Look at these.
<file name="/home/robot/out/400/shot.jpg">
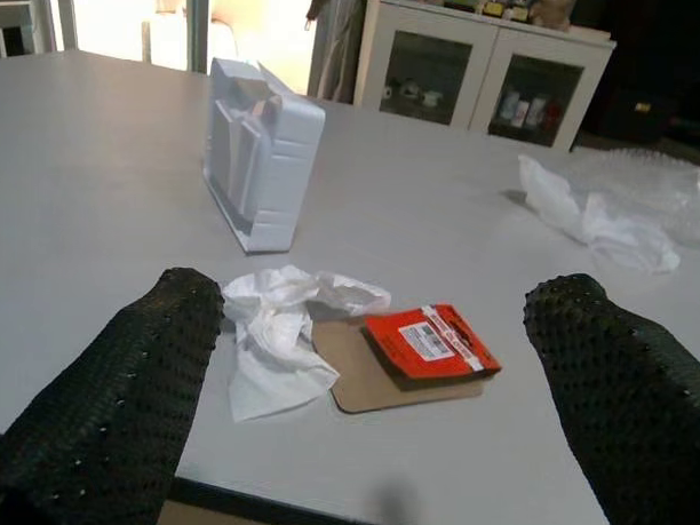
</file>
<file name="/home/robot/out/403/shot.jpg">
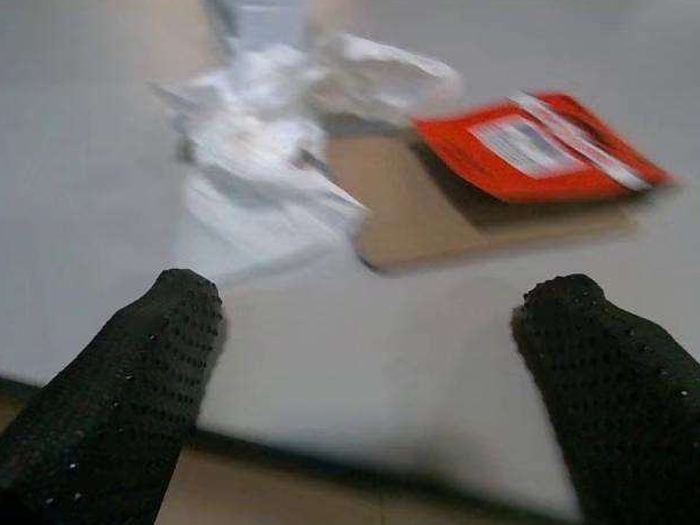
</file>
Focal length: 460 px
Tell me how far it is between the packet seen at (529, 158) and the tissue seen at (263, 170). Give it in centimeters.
Around 7.5 cm.
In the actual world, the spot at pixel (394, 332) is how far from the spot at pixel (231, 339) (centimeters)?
Around 3.6 cm.
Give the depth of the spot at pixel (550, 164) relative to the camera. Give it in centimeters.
Around 12.9 cm.
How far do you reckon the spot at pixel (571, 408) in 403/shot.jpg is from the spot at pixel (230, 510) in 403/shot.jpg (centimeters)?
Around 6.4 cm.
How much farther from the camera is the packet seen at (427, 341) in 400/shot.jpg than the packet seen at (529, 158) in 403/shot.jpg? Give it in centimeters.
11.6 cm.
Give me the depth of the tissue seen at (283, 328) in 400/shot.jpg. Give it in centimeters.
Around 22.7 cm.
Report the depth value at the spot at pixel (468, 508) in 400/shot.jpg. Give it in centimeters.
Around 18.2 cm.
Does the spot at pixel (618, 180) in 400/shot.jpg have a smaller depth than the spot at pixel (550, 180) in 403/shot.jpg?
Nope.
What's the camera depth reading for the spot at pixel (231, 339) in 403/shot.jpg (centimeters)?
Around 10.0 cm.
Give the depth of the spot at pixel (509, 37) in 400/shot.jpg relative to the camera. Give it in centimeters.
Around 122.9 cm.
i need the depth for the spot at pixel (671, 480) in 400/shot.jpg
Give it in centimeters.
Around 6.3 cm.
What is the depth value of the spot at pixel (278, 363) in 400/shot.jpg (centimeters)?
Around 21.0 cm.
